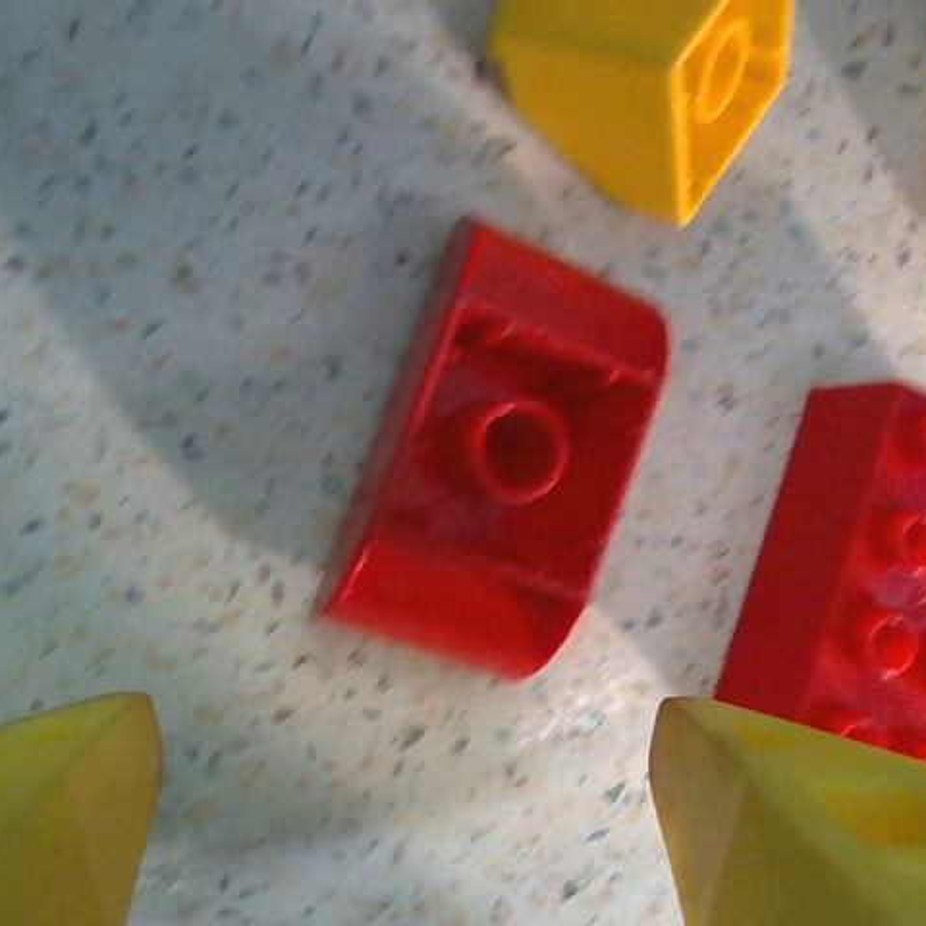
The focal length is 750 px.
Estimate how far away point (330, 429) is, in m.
0.12
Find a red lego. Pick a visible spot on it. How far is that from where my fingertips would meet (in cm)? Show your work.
Where the fingertips would meet: at (403, 738), depth ≈ 9.3 cm
Red lego: at (506, 444), depth ≈ 10.0 cm
Forward = object depth - fingertip depth = 10.0 - 9.3 = 0.7 cm
Right of the fingertips ≈ 1.4 cm
Down from the fingertips ≈ -3.7 cm
Total distance = √(forward² + right² + down²) = √(0.7² + 1.4² + (-3.7)²) = 4.0 cm
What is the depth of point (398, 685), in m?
0.12
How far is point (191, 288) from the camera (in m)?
0.11
